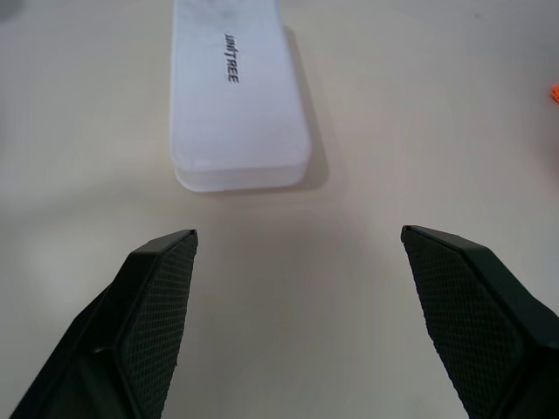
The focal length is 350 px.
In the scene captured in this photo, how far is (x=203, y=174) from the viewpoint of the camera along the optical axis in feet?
0.546

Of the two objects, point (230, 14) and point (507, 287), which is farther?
point (230, 14)

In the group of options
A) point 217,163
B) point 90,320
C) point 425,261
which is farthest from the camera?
point 217,163

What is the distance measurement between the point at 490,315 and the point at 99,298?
0.073 metres

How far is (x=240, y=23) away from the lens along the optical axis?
0.209 metres

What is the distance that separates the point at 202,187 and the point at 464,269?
0.132m

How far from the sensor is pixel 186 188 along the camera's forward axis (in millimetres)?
182

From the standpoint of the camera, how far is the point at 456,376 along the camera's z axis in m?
0.074

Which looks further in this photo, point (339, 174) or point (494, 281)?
point (339, 174)

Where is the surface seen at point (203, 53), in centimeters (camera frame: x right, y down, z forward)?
(-4.1, -8.7, 19.3)

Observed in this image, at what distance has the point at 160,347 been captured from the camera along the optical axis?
70 mm

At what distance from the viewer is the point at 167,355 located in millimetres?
75

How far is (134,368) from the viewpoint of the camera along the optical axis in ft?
0.197

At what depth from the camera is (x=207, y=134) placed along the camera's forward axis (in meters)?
0.169

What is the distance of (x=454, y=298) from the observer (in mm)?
74

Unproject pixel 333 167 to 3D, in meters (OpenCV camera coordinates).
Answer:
(0.033, -0.025, 0.202)

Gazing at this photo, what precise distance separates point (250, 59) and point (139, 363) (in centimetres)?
17.4

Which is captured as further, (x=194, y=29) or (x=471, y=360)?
(x=194, y=29)

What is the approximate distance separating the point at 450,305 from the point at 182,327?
0.208 ft

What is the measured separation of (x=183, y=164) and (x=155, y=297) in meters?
0.104

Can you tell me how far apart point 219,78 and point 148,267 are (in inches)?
5.60

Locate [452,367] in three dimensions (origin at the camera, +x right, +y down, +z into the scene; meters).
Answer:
(0.038, 0.034, 0.076)

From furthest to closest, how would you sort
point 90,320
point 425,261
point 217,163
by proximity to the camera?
point 217,163 > point 425,261 > point 90,320
